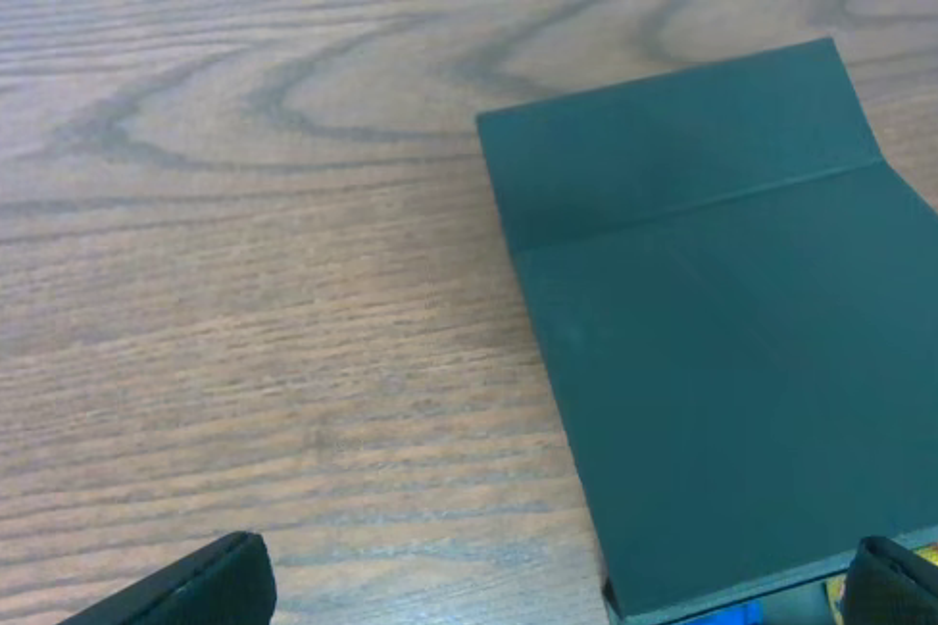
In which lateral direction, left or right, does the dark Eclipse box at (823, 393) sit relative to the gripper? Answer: Right
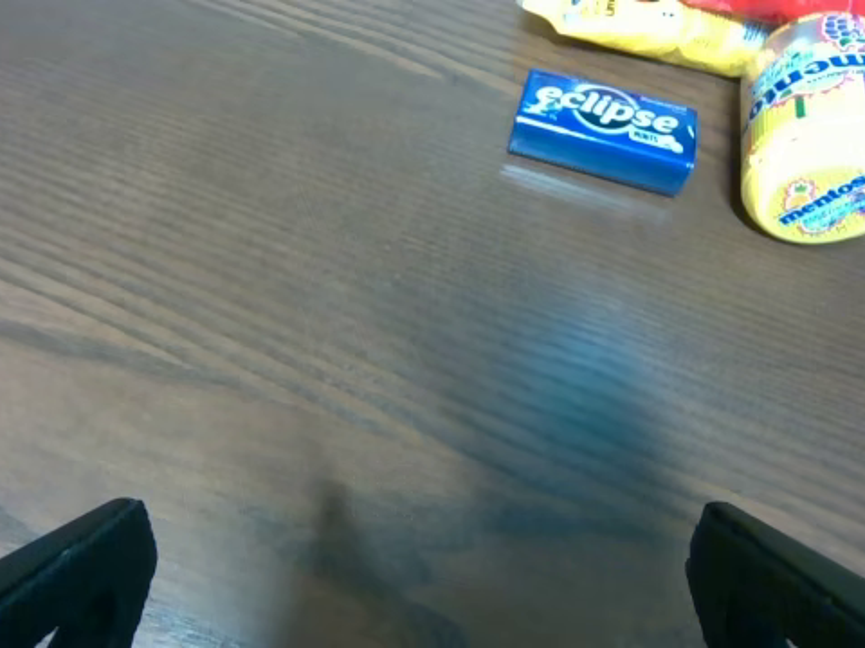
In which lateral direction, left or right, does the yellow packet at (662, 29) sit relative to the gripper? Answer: Right
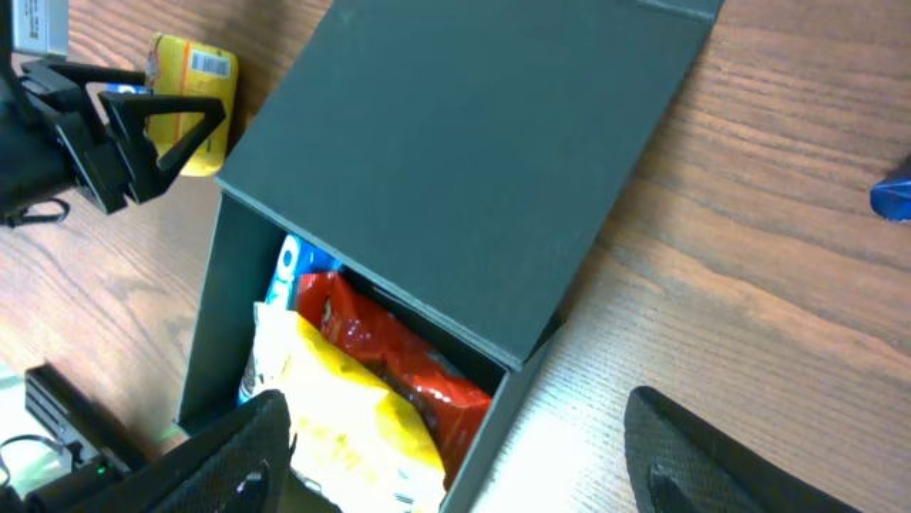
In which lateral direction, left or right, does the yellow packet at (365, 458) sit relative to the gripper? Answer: Left
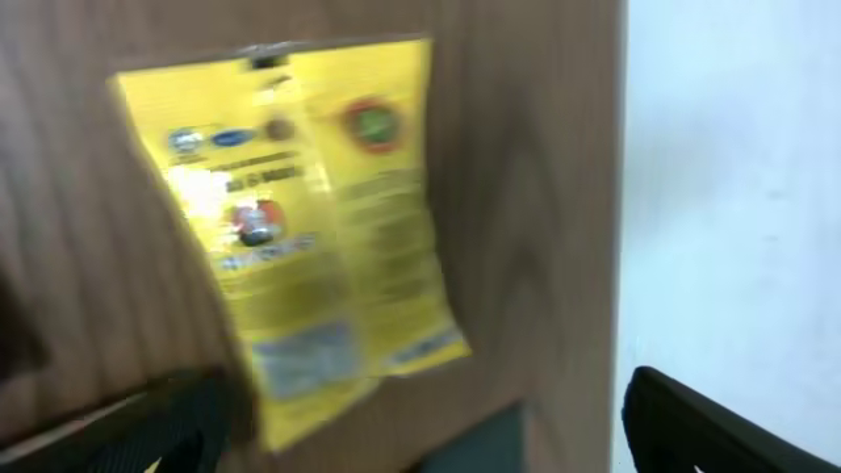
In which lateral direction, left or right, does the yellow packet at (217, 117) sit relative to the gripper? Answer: Left
